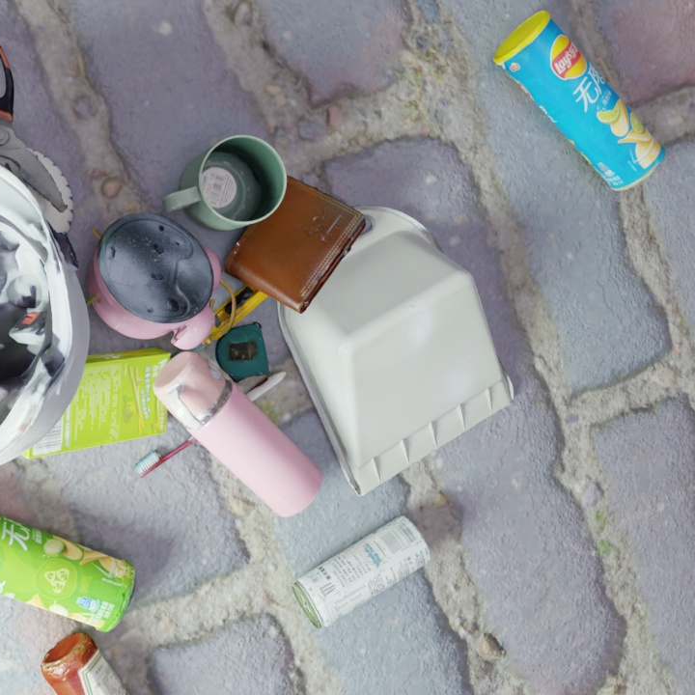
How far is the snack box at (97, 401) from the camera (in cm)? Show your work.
Edges: (22, 454), (166, 426)
Actual span parallel to the image plane ≈ 14.0 cm
Span in the image = √((166 - 22)² + (454 - 426)²) = 147 px
Focal length ≈ 890 px
Depth = focal length × actual span / span in the image = 890 × 14.0 / 147 = 84.8 cm
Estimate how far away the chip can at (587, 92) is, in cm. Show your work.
Edges: (513, 29), (649, 174)
Actual span parallel to the image plane ≈ 22.0 cm
Span in the image = √((649 - 513)² + (174 - 29)²) = 199 px
Depth = focal length × actual span / span in the image = 890 × 22.0 / 199 = 98.4 cm
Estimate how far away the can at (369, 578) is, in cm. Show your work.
Edges: (302, 608), (421, 534)
Actual span parallel to the image plane ≈ 15.0 cm
Span in the image = √((421 - 302)² + (608 - 534)²) = 140 px
Depth = focal length × actual span / span in the image = 890 × 15.0 / 140 = 95.4 cm
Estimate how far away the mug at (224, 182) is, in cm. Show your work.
Edges: (164, 197), (284, 196)
Actual span parallel to the image plane ≈ 11.6 cm
Span in the image = √((284 - 164)² + (197 - 196)²) = 120 px
Depth = focal length × actual span / span in the image = 890 × 11.6 / 120 = 86.0 cm
